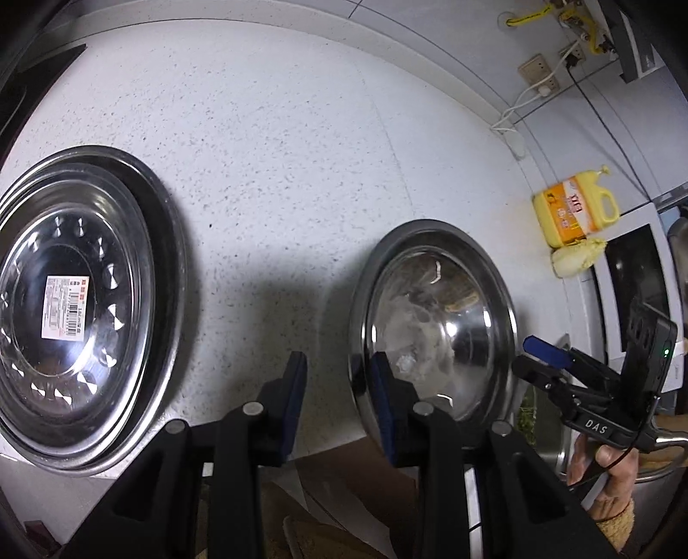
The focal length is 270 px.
1. Camera distance of the spot at pixel [207, 133]? Answer in a sentence.
Its depth is about 0.164m.
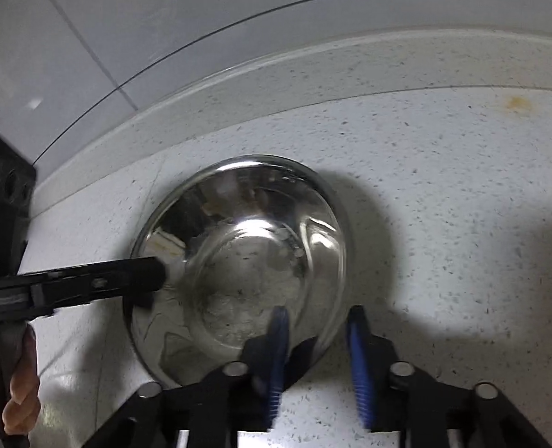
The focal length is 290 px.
2. Camera distance of the spot at pixel [375, 125]? Answer in a sentence.
Its depth is about 0.188m.
